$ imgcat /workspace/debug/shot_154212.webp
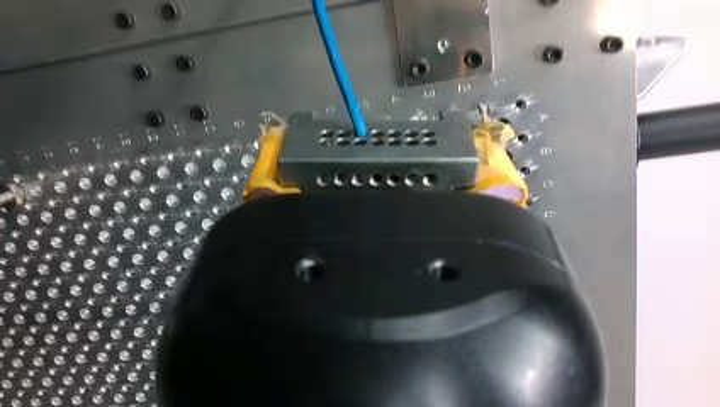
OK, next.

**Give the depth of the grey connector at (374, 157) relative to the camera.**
I'd estimate 11.9 centimeters.

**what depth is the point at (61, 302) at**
39.4 centimeters.

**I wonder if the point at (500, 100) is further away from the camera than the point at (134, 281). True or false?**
false

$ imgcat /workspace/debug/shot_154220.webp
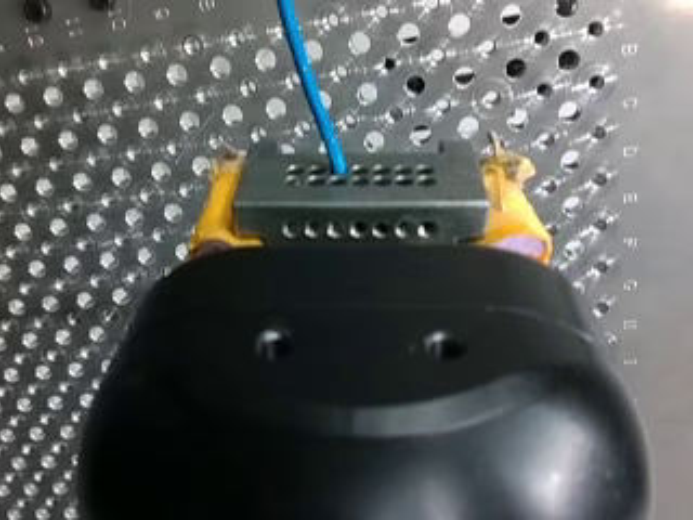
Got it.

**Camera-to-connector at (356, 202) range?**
Approximately 12.0 centimeters.

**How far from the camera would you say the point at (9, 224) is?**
The point at (9, 224) sits about 32.2 centimeters away.

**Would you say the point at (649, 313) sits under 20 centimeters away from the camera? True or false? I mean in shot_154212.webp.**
false

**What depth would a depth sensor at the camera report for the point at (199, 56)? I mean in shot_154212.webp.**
31.2 centimeters from the camera.

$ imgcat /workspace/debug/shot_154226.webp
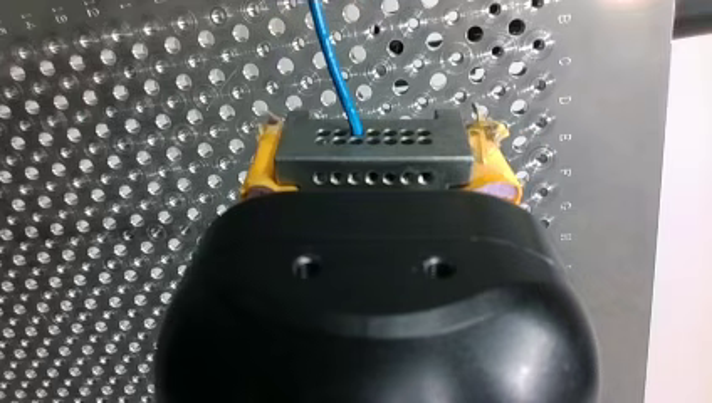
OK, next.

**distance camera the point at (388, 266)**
Maybe 7.8 centimeters.

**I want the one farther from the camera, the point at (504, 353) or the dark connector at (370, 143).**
The dark connector at (370, 143) is further away.

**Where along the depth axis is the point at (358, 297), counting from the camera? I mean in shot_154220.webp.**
Roughly 8.6 centimeters from the viewpoint.

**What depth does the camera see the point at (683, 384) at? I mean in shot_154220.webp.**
Close to 31.0 centimeters.

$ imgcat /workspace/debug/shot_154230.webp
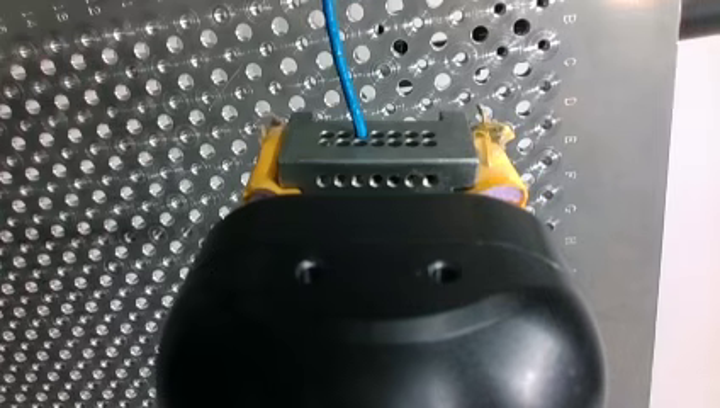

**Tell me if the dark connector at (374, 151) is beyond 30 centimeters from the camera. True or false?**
false

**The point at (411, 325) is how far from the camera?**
6.9 centimeters from the camera.

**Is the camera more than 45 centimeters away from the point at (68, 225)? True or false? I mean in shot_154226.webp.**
false

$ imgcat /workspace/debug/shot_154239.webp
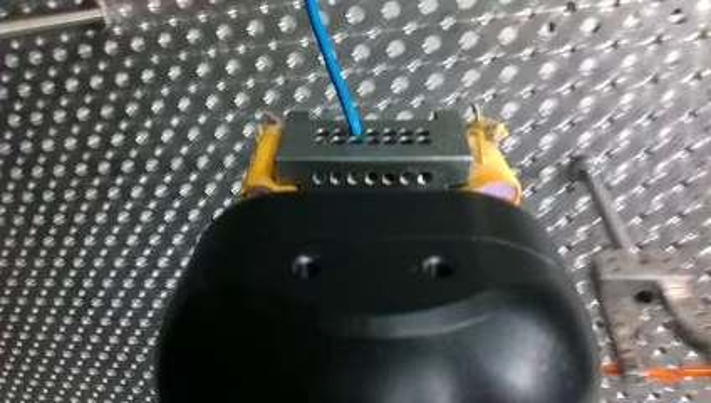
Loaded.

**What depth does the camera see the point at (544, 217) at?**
Close to 30.9 centimeters.

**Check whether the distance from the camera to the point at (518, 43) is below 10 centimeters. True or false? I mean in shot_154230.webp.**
false

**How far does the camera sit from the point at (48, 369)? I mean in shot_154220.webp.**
Looks like 35.8 centimeters.

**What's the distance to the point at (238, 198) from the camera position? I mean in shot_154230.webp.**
It's about 31.4 centimeters away.

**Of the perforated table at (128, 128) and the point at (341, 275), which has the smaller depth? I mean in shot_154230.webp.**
The point at (341, 275) is the nearer one.

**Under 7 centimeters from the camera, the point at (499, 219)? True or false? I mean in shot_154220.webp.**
false

